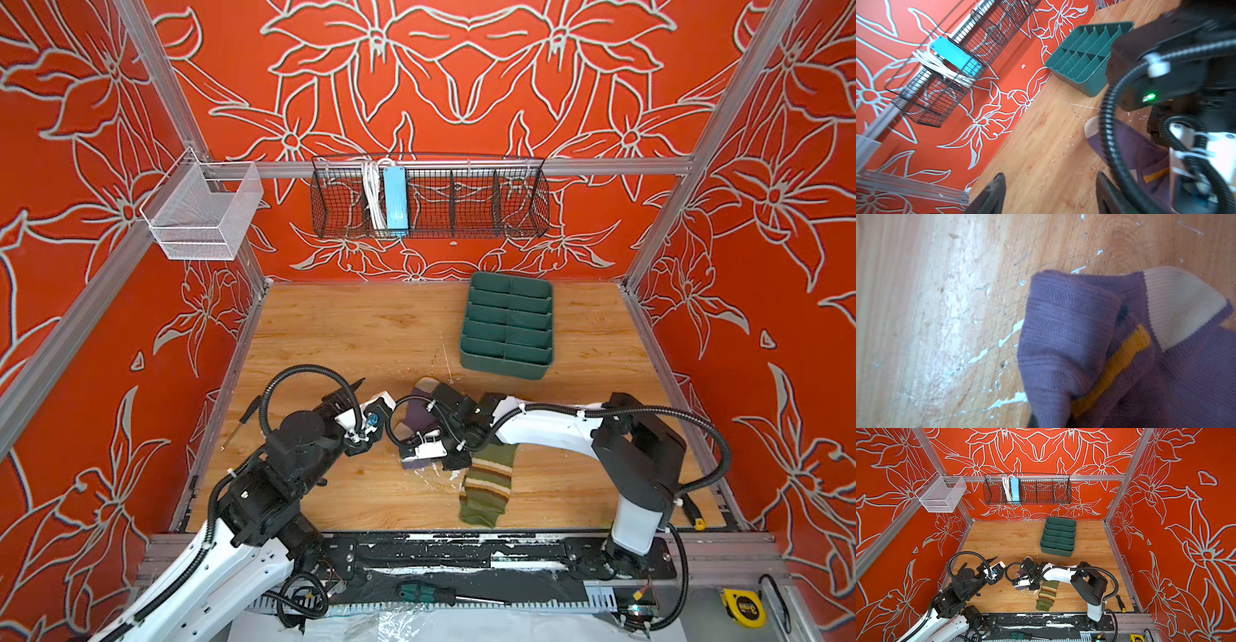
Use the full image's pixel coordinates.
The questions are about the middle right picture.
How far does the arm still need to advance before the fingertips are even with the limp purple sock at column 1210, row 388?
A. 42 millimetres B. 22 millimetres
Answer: B
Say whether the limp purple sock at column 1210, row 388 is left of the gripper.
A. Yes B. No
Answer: B
